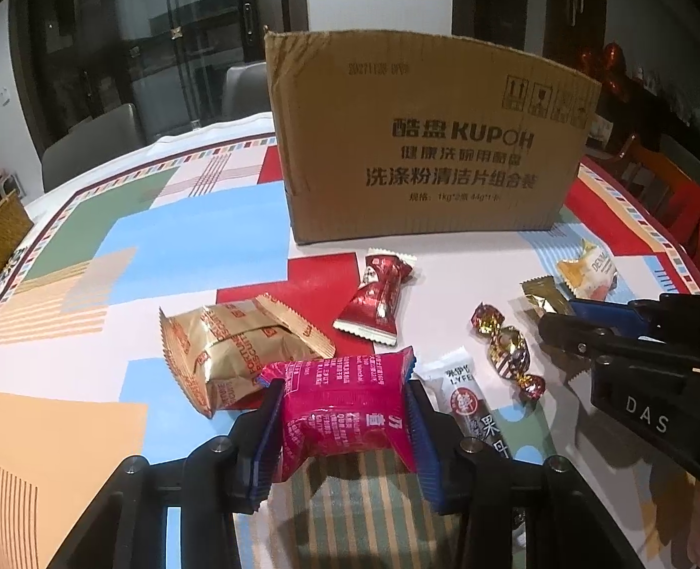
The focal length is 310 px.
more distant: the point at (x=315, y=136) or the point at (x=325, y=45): the point at (x=315, y=136)
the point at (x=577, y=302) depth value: 14cm
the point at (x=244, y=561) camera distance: 9cm
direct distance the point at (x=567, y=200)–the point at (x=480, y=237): 17cm
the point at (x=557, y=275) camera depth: 20cm
